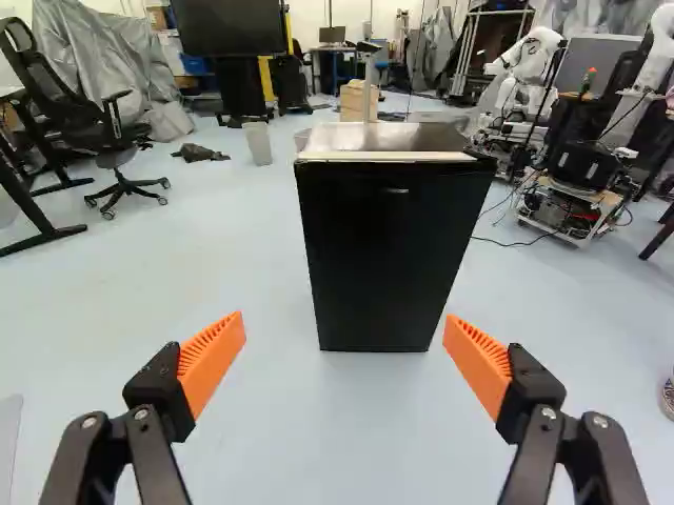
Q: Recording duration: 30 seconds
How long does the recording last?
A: The recording lasts 30 seconds.
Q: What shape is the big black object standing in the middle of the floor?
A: It is a boxy, rectangular block shape with a flat top.
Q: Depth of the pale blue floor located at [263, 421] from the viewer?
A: 0.8 m
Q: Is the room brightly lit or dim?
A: The room is brightly lit, with the pale floor clearly visible.
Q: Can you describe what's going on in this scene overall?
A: This looks like a robotics lab or workshop with a pale floor, and a gripper with two orange-tipped fingers reaches in from the bottom of the view. A black, boxy cabinet-like object stands in front of it. Around the room are an office chair, a large dark screen, covered equipment and white robot arms.
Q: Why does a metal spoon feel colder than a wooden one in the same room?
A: Metal conducts heat away from your hand faster than wood does, so it feels colder even at the same temperature.
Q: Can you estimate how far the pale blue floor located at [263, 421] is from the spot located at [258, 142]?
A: 2.6 m
